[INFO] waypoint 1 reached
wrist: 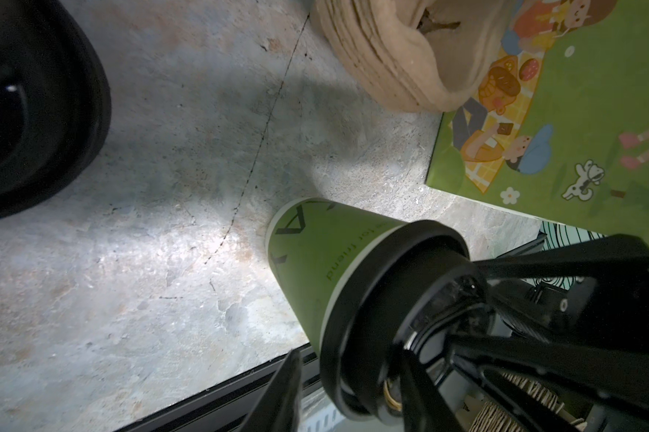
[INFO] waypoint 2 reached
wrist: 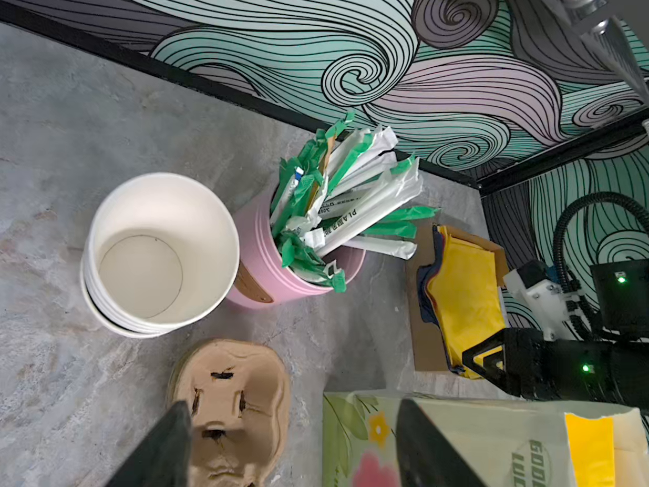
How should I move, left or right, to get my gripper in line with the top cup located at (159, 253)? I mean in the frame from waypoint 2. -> Left
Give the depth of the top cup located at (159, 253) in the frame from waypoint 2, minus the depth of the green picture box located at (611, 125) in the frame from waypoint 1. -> 125 mm
